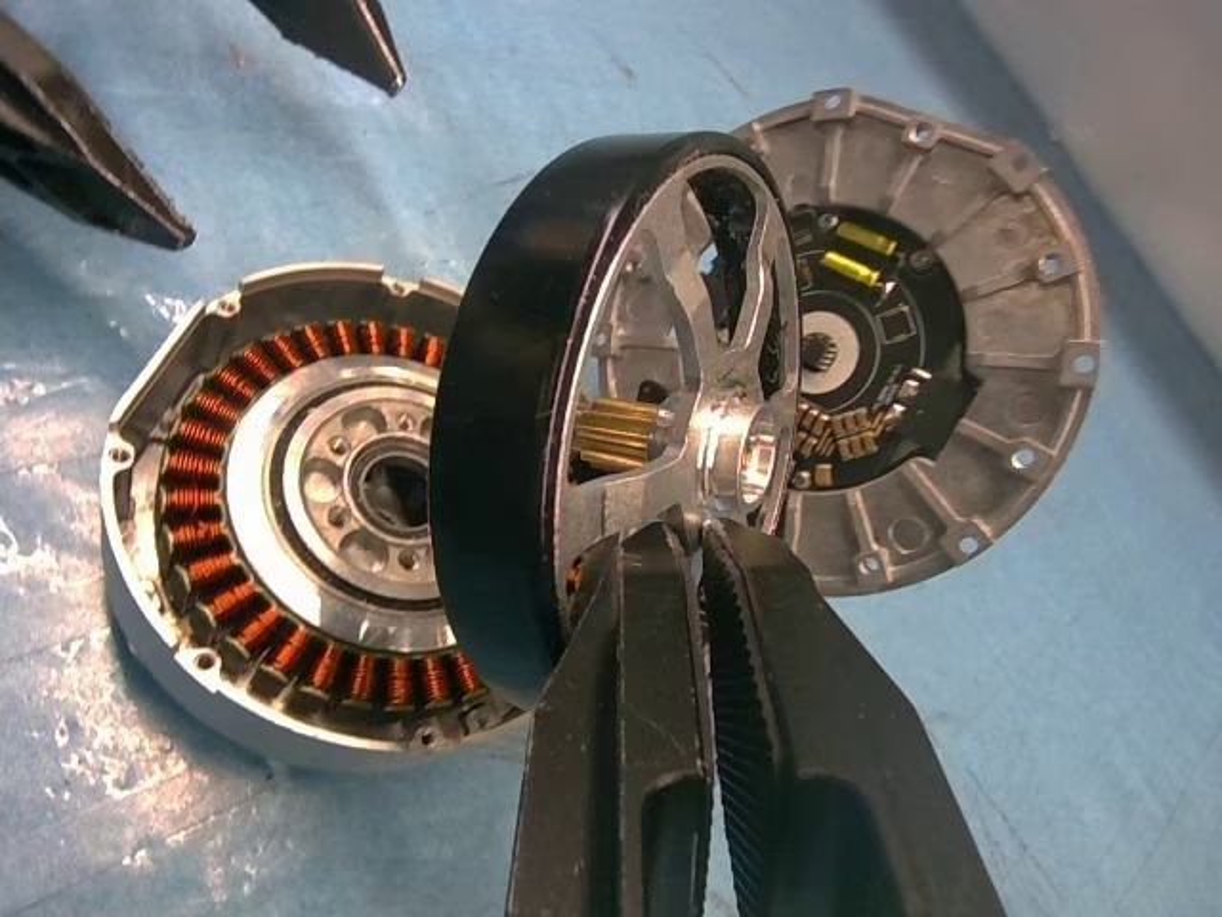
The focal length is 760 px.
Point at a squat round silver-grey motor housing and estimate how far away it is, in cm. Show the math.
Location: (273, 593)
Edge pixels: (260, 274), (327, 766)
Apparent span = sqrt((327 - 260)^2 + (766 - 274)^2) = 497 px
Physical span: about 9.5 cm
Depth = focal length * physical span / apparent span = 760 * 9.5 / 497 = 14.5 cm
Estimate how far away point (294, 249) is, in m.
0.20
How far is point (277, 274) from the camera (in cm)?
15.1
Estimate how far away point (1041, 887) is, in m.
0.24
